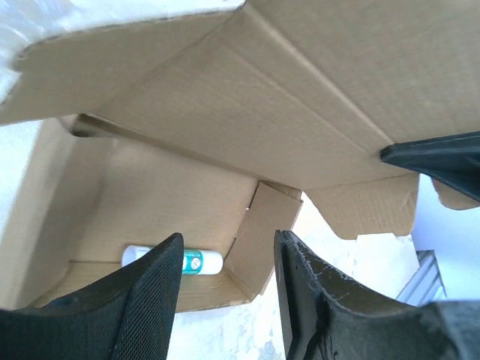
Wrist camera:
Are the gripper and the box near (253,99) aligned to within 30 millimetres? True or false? False.
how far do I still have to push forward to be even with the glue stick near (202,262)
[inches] 1.7 inches.
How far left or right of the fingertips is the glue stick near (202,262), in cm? Left by 3.1 centimetres.
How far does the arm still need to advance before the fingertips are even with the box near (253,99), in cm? 2.7 centimetres.
